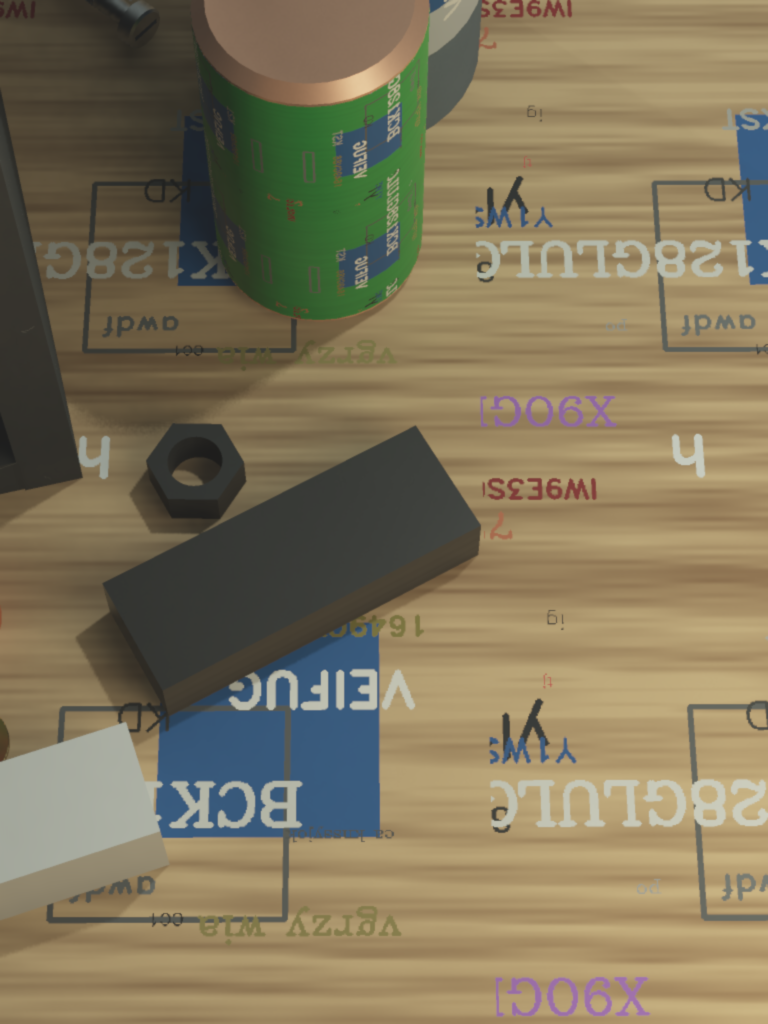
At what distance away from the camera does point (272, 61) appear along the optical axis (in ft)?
1.985

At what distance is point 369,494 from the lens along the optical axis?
661mm

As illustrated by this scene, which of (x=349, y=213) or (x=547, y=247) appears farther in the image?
(x=547, y=247)

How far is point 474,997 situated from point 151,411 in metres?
0.208

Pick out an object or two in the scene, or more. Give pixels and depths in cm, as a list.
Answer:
- can [315, 147]: 62.1 cm

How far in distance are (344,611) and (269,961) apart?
0.104 metres

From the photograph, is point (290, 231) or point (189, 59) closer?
point (290, 231)

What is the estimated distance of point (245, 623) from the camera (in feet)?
2.110

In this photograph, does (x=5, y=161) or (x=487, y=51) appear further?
(x=487, y=51)

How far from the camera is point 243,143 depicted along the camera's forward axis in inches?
24.81

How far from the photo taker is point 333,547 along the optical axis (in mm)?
654

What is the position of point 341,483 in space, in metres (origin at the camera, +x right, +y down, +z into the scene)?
(-0.013, -0.008, 0.663)

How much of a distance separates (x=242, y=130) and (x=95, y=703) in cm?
17.1

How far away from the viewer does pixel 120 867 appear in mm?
621

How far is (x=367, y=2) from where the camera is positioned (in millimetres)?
614

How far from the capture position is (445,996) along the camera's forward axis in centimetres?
61.7

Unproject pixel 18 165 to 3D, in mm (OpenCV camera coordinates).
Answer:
(-120, -114, 737)

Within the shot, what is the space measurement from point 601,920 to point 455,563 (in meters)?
0.116
